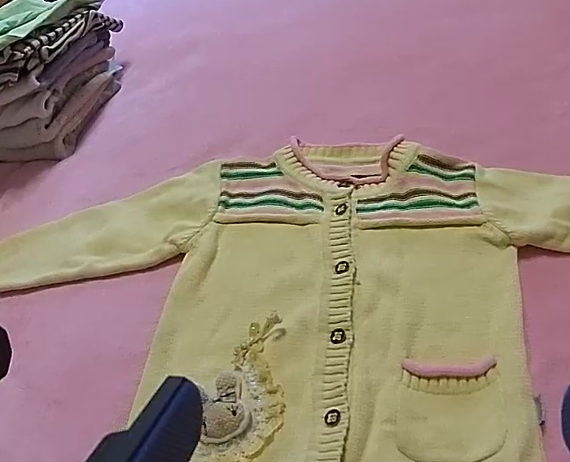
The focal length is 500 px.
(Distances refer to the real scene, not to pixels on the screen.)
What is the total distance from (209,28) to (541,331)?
2.539 ft

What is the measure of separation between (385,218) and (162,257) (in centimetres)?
22.0

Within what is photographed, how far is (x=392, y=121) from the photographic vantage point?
1.903ft

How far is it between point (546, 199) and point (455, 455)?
0.898 feet

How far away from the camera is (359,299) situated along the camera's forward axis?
40.4 centimetres

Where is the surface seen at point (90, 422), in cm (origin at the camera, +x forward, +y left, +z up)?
(37.2, 16.7, -15.4)

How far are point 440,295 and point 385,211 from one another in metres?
0.107

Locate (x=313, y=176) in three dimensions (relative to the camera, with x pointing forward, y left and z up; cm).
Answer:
(51.7, -2.9, 5.7)

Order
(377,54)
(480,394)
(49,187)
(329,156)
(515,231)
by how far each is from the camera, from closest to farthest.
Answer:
(480,394), (515,231), (329,156), (49,187), (377,54)

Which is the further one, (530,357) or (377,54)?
(377,54)

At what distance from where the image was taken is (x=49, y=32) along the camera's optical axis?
1.983 feet

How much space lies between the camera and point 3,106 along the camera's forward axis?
2.047ft

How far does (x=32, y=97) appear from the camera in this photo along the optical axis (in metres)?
0.608

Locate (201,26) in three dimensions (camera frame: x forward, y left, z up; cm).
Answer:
(88.7, 17.0, 38.4)

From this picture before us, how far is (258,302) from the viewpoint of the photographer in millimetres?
424

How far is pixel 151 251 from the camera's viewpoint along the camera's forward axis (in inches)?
19.34

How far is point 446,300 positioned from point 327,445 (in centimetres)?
15.6

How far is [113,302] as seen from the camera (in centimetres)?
45.9

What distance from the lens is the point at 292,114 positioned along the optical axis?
622 mm

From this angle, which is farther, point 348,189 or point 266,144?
point 266,144

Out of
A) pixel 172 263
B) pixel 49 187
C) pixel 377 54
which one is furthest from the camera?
pixel 377 54

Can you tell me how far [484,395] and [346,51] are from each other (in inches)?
22.08

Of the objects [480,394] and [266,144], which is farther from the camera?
[266,144]
